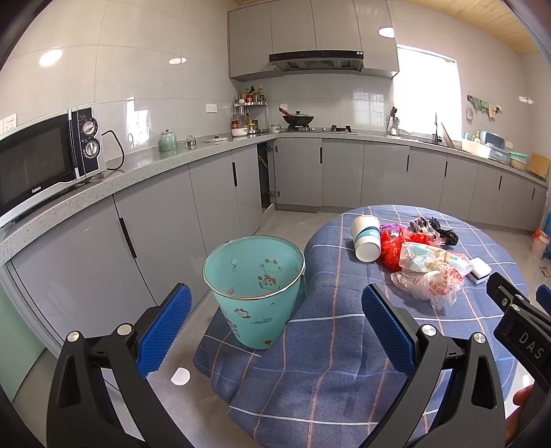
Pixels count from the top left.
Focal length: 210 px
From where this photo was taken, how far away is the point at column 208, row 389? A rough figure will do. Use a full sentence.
In camera coordinates, the point at column 208, row 389 has a depth of 61 cm.
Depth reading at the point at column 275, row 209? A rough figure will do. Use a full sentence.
From the lens, the point at column 275, row 209 is about 220 cm away.
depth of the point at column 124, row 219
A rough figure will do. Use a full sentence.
The photo places the point at column 124, row 219 at a depth of 55 cm.
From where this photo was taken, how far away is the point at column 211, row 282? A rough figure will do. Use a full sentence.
In this image, the depth of the point at column 211, row 282 is roughly 43 cm.
